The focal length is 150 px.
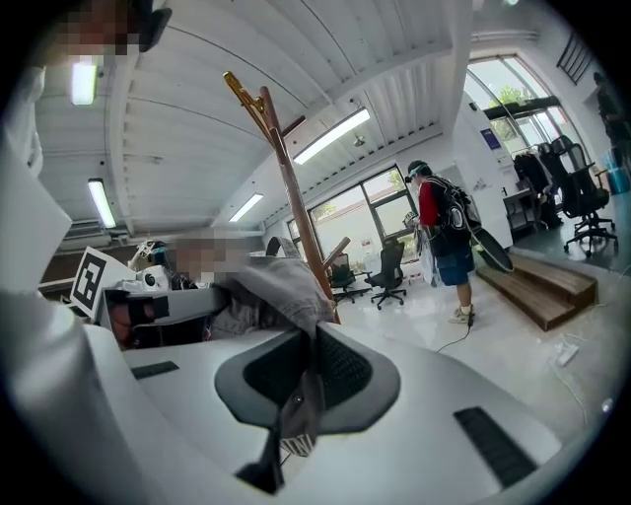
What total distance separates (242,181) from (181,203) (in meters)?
1.384

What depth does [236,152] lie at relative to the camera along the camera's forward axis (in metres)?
1.799

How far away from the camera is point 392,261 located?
82.22 inches

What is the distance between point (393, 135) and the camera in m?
2.330

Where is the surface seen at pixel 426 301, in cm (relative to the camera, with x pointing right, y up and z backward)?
(161.8, -76.9, -181.8)

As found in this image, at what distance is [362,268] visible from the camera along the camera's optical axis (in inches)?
142.36

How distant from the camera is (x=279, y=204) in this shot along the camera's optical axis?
4036 millimetres

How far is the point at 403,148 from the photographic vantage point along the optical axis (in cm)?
246.8

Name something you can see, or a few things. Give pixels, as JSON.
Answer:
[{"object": "person", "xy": [443, 232]}]

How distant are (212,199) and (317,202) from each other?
259.6 cm

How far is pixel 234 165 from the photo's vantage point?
2.028m

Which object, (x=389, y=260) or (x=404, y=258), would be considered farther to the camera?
(x=404, y=258)

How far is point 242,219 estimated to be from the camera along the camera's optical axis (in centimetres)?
407.5

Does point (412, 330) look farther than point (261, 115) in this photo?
Yes

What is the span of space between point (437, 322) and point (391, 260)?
1.042 metres

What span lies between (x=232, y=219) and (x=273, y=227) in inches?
68.64

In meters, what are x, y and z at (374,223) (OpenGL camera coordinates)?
(1.389, 0.614, -3.387)

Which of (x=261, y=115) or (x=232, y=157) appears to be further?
(x=232, y=157)
